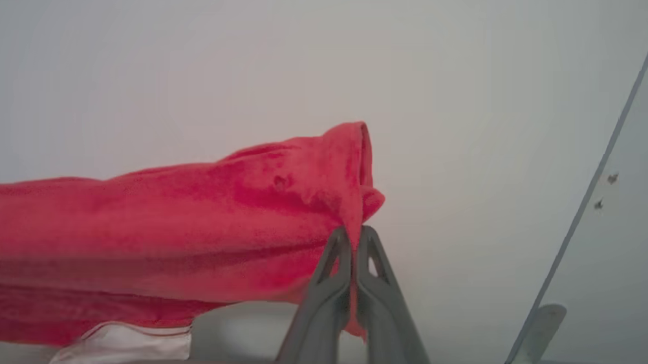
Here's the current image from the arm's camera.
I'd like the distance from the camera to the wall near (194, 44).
26.4 centimetres
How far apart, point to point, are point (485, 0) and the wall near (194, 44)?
23.3 centimetres
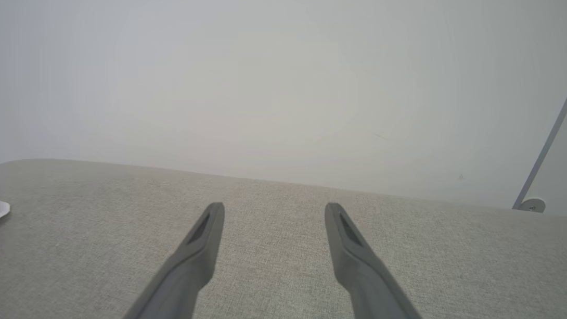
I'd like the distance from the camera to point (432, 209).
29.5 centimetres
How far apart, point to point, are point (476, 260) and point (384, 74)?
29.2 centimetres
